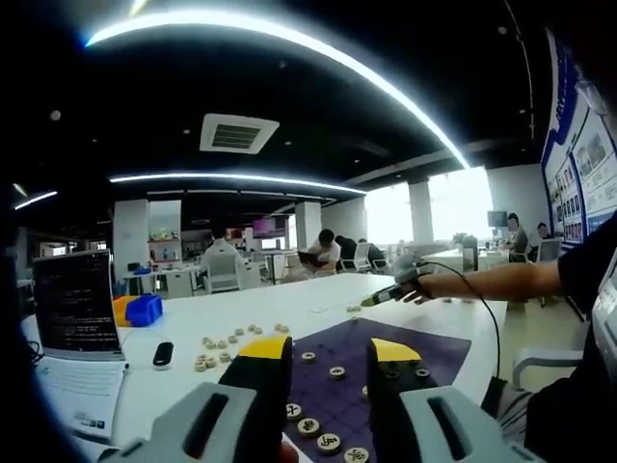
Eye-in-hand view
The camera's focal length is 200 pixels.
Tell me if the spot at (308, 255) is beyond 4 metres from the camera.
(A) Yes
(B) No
(B) No
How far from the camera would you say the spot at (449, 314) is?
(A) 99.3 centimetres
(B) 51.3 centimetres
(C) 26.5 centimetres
(B) 51.3 centimetres
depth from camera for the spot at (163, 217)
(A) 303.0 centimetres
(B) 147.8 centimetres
(A) 303.0 centimetres
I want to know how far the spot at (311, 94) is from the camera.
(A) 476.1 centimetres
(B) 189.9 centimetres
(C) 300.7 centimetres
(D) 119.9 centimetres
(B) 189.9 centimetres
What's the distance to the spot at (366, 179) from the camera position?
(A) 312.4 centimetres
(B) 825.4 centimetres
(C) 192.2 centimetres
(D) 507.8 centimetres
(D) 507.8 centimetres
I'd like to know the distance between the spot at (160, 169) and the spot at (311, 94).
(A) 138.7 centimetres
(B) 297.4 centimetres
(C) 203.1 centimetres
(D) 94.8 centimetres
(B) 297.4 centimetres
